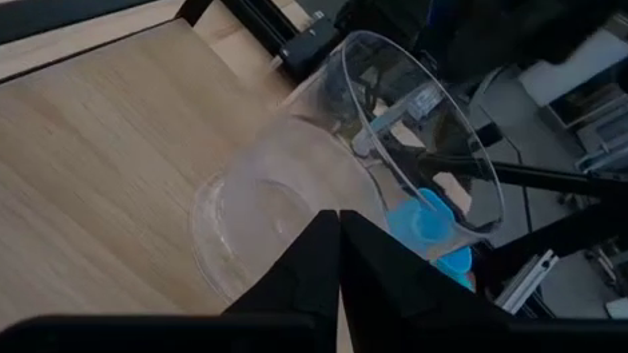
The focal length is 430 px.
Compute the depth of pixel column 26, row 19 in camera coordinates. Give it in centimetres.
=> That's 11.1 cm.
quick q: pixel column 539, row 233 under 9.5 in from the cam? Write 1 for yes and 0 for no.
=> 0
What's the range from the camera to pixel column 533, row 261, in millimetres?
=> About 576 mm from the camera.
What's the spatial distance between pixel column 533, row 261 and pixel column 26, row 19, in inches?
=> About 24.0 in apart.
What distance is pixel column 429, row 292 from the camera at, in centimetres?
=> The depth is 6.5 cm.
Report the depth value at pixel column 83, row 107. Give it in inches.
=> It's roughly 5.8 in from the lens.
